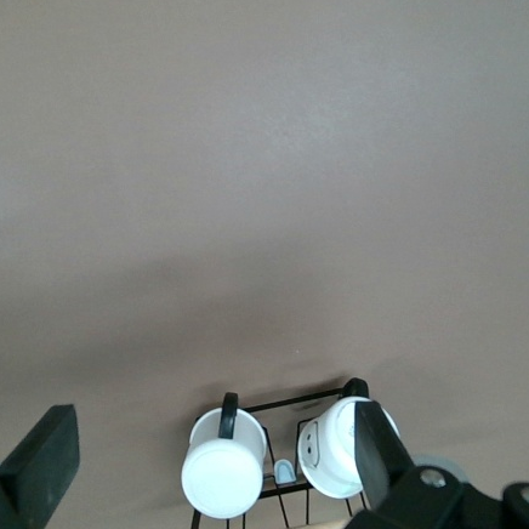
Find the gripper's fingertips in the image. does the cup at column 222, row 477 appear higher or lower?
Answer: lower
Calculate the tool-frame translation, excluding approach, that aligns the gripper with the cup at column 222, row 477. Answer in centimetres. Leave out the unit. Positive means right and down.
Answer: (-1, 23)
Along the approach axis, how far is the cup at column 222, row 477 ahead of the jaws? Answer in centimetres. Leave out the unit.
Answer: 31
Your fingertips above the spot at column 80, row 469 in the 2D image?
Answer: yes
